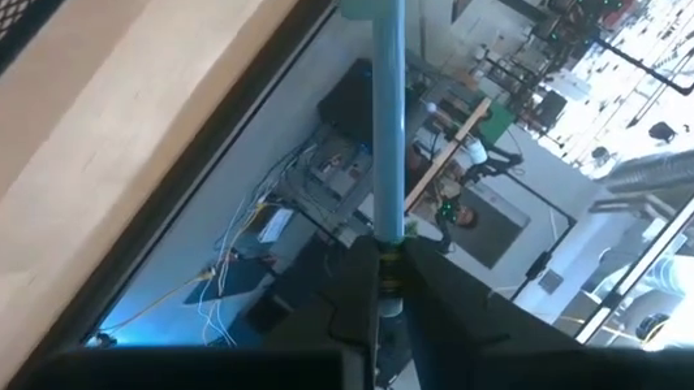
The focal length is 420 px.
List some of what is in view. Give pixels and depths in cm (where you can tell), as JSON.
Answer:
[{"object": "pale blue-grey pen", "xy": [387, 109]}, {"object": "shaft", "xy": [384, 235], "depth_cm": 10.1}]

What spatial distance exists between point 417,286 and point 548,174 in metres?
3.516

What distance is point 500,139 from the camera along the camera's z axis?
10.726ft

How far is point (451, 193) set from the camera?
3093 mm

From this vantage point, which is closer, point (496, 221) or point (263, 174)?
point (263, 174)

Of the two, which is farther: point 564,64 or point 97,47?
point 564,64

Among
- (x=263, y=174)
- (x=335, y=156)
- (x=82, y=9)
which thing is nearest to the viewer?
(x=82, y=9)

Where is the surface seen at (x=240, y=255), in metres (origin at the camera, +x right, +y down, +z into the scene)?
(-0.741, 0.419, 2.923)

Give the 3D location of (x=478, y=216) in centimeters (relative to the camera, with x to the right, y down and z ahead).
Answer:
(102.1, 16.4, 328.7)

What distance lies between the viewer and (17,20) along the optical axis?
0.339 feet

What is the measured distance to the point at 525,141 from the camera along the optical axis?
3.258 metres

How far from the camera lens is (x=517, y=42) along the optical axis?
10.510 ft

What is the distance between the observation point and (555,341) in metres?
0.058

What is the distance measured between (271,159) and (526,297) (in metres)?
2.201

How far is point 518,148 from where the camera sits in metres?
3.259

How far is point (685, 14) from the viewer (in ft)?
9.746

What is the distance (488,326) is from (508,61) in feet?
11.641

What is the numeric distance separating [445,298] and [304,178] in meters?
2.979
